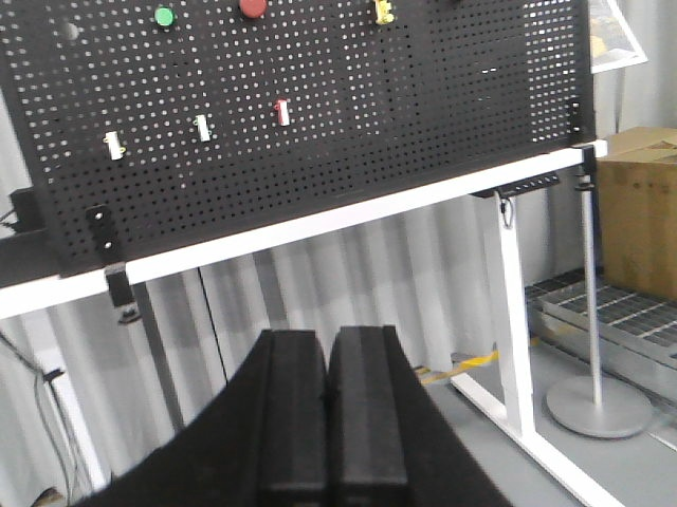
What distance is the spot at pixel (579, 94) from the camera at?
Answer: The spot at pixel (579, 94) sits about 971 millimetres away.
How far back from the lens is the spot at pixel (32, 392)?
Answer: It's roughly 1400 millimetres from the lens.
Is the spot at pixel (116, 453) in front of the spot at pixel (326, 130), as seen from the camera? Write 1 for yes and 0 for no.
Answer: 0
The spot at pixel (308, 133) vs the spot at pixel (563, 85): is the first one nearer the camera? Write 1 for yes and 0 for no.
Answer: 1
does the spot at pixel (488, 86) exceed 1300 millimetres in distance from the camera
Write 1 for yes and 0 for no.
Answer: 0
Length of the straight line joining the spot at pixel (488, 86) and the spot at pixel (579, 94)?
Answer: I'd say 199 millimetres.
